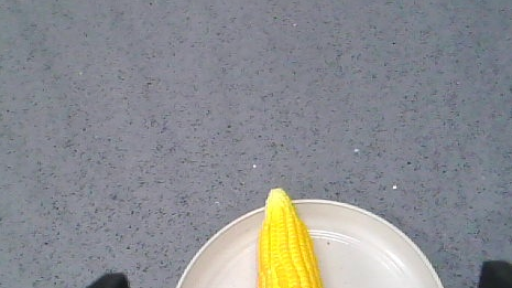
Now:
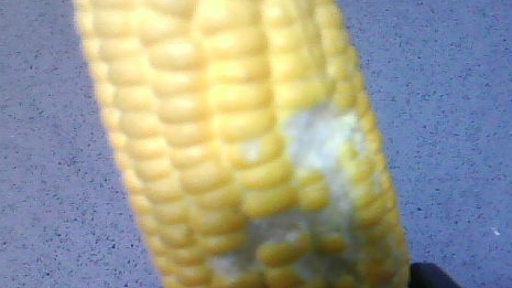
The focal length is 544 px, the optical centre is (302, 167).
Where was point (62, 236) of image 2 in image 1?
[60, 209]
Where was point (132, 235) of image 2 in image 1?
[130, 207]
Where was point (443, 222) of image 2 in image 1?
[432, 172]
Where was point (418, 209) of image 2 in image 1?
[408, 163]
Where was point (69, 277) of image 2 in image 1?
[70, 244]
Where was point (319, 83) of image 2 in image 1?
moved
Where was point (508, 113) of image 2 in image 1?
[478, 82]
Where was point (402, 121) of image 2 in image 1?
[384, 94]
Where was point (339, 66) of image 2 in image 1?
moved
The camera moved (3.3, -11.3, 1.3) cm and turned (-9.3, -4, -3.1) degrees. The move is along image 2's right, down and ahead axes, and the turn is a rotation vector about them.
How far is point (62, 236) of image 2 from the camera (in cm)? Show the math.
Match in image 1: (60, 209)
Lens distortion: small
Without the rotation = (60, 209) rotated by (9.3, 4, 3.1) degrees = (104, 109)
Parallax in y = 109 − 236 = -127 px
Pixels from centre = 109 − 167 = -58 px
Depth = (focal length × move down − pixels from centre × move ahead) ÷ parallax = (544 × (-11.3) − (-58) × 1.3) ÷ (-127) = (-6147.2 − (-75.4)) ÷ (-127) = -6071.8 ÷ (-127) = 47.8 cm
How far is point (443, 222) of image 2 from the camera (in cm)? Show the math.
Match in image 1: (432, 172)
Lens distortion: small
Without the rotation = (432, 172) rotated by (9.3, 4, 3.1) degrees = (477, 91)
Parallax in y = 91 − 222 = -131 px
Pixels from centre = 91 − 167 = -76 px
Depth = (focal length × move down − pixels from centre × move ahead) ÷ parallax = (544 × (-11.3) − (-76) × 1.3) ÷ (-131) = (-6147.2 − (-98.8)) ÷ (-131) = -6048.4 ÷ (-131) = 46.2 cm
